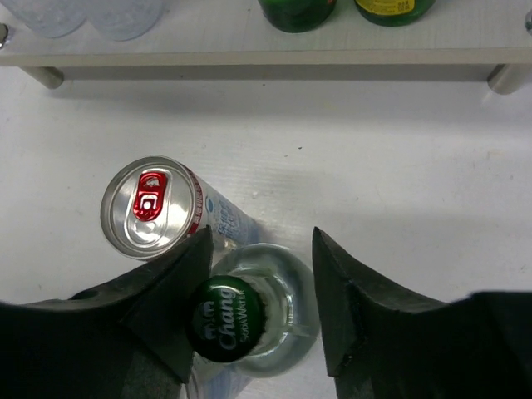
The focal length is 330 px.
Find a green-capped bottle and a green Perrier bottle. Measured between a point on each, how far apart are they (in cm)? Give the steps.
Green-capped bottle: at (253, 320), depth ≈ 9.6 cm
Green Perrier bottle: at (291, 16), depth ≈ 23.5 cm
Difference across the image ≈ 16.9 cm
Depth difference = 23.5 − 9.6 = 13.9 cm
Total distance = √(difference across the image² + depth difference²) = √(16.9² + 13.9²) = 21.9 cm
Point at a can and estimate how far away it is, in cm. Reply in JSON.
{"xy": [155, 203], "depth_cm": 15.6}
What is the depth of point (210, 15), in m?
0.270
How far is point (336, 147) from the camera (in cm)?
28.8
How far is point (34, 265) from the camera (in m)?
0.314
